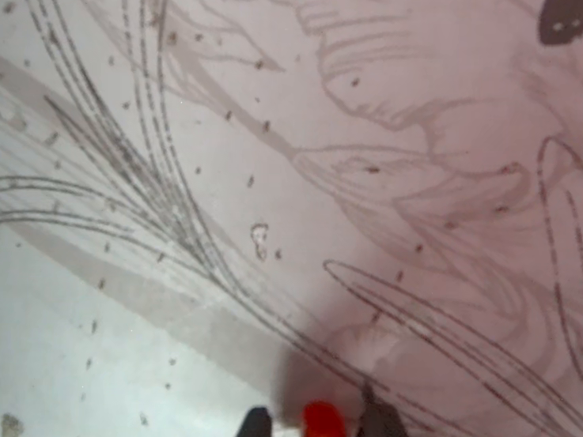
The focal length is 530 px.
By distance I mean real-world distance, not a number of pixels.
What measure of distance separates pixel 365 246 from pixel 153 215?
39 millimetres

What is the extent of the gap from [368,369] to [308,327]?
0.043 feet

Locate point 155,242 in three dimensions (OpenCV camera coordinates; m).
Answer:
(-0.025, 0.003, 0.102)

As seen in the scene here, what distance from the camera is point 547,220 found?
0.087 meters

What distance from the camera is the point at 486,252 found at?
0.297ft

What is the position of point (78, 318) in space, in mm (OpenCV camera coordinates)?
(-41, 17, 111)

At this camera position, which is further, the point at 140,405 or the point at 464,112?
the point at 140,405

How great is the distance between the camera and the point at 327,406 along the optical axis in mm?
106

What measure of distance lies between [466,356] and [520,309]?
0.041ft

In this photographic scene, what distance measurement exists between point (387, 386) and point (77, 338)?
2.40 inches

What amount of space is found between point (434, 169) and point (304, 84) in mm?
25

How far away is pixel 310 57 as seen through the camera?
0.085m

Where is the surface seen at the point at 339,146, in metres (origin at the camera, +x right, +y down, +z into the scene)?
(0.008, -0.012, 0.089)

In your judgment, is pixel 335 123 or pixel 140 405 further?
pixel 140 405

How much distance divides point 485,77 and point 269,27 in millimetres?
36

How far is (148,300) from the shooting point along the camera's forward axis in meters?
0.106

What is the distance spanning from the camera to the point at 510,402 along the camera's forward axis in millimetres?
99

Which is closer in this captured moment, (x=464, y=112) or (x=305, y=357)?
(x=464, y=112)

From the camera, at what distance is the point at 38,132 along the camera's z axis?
0.099m

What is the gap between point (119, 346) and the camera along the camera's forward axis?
0.364 ft

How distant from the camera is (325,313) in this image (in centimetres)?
10.0
